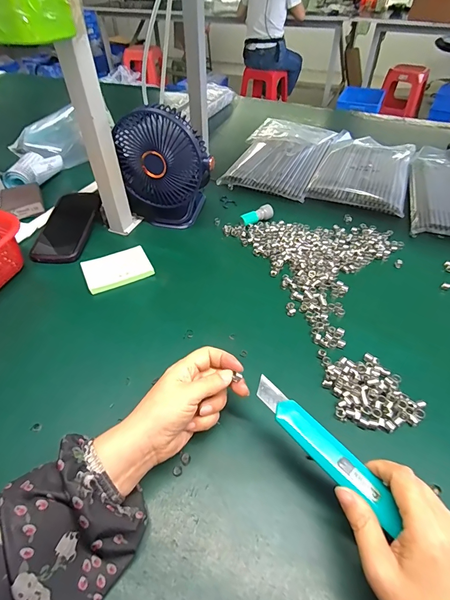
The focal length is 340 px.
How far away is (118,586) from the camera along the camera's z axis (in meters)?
0.27

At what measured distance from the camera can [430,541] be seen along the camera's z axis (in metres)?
0.21

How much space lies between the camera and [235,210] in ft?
2.15

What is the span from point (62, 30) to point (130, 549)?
0.51 metres

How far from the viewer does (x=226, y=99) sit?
3.496 ft

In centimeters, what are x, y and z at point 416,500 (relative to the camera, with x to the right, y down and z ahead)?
(12.7, 13.3, 22.7)

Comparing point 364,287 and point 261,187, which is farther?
point 261,187

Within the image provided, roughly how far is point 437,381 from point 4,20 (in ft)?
1.98

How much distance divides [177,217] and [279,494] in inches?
18.33

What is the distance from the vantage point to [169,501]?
307 millimetres

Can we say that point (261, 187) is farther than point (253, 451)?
Yes

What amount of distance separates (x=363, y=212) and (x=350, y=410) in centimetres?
42.2

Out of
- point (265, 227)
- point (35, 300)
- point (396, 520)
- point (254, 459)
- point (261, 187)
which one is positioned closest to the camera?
point (396, 520)

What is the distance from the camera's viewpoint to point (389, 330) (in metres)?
0.47

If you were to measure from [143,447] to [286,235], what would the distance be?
0.42 m

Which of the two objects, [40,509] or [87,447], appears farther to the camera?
[87,447]

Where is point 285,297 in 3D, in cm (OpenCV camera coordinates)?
(8.6, -0.3, 48.6)

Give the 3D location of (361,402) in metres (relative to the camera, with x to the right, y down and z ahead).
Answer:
(0.146, 0.109, 0.365)

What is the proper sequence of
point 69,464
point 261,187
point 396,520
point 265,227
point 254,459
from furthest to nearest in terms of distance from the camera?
point 261,187 > point 265,227 > point 254,459 > point 69,464 > point 396,520

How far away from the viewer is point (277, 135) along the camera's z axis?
0.83 meters

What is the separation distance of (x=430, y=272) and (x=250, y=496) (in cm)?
43.3

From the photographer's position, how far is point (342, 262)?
0.53 m

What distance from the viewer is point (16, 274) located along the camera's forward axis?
52.7 cm
